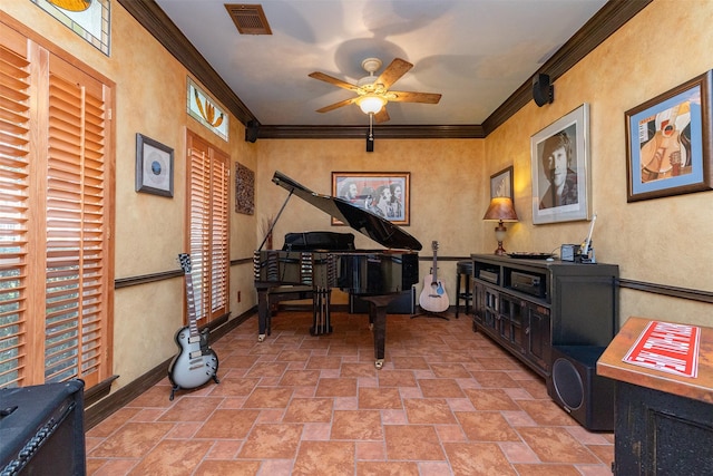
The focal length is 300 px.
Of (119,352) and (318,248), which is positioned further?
(318,248)

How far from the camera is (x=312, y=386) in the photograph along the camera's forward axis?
7.14 feet

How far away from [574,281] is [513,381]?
0.88m

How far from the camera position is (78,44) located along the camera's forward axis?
1.60 metres

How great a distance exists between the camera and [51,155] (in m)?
1.46

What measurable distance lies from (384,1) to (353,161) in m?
2.40

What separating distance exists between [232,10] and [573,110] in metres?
2.71

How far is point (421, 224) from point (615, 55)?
8.78 ft

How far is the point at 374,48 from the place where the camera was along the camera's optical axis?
2516 mm

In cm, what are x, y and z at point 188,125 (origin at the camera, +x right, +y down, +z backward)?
(-147, -99, -264)

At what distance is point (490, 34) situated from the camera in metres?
2.35

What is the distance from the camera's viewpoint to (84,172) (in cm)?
163

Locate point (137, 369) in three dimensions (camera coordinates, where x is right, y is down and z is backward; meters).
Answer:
(-1.47, 0.89, -2.04)

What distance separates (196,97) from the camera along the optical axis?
2.80 m

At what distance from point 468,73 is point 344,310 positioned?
3.28 metres

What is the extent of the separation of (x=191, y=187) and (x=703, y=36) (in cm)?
346

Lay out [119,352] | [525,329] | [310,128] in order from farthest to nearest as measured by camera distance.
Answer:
[310,128] > [525,329] > [119,352]

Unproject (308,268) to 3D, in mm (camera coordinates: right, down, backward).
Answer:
(-440, 273, -2744)

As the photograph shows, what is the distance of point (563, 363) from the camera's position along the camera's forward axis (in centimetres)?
186

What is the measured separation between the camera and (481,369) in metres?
2.47

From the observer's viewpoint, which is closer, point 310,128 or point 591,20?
point 591,20

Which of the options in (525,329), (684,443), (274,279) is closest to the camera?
(684,443)

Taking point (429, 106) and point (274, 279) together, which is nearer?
point (274, 279)
